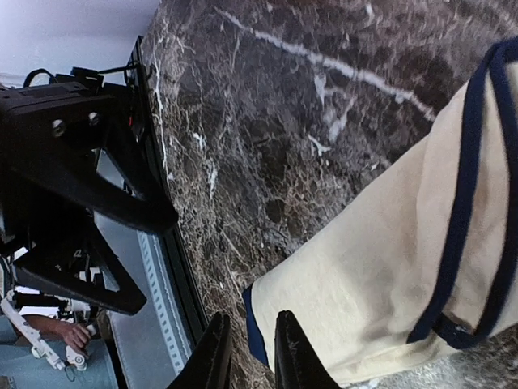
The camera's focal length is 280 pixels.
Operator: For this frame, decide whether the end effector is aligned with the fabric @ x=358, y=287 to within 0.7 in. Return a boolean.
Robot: false
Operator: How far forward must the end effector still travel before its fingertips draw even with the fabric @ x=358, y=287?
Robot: 0.7 in.
